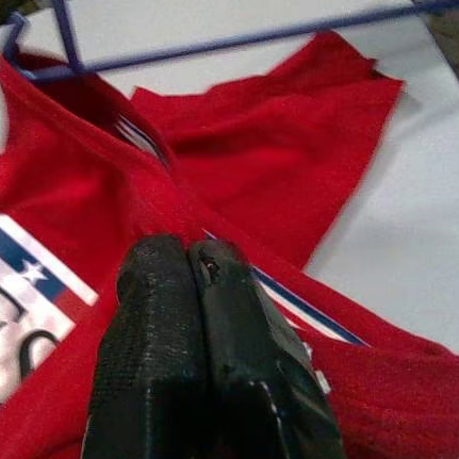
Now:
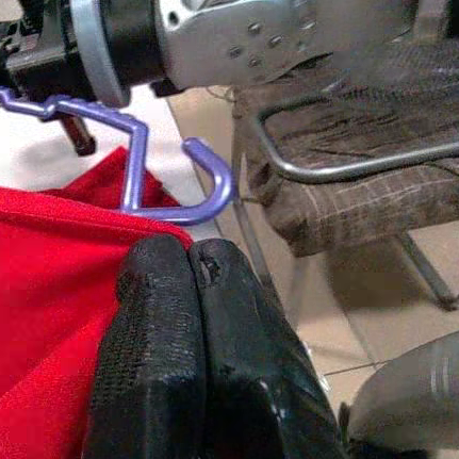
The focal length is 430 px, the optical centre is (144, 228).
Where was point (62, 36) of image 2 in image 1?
out of view
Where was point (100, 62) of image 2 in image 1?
out of view
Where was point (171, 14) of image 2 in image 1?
out of view
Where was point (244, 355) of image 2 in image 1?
on the gripper
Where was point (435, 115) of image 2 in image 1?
out of view
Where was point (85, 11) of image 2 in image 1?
out of view
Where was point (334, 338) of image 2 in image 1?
out of view
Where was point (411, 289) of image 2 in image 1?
out of view
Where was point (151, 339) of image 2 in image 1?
on the gripper
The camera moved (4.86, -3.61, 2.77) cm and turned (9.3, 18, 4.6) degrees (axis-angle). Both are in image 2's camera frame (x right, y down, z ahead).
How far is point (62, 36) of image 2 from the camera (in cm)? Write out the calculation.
Match in image 1: out of view, so can't triangulate
Estimated depth ≈ 18.3 cm
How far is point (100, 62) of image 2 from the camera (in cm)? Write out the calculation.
Match in image 1: out of view, so can't triangulate
Estimated depth ≈ 18.2 cm
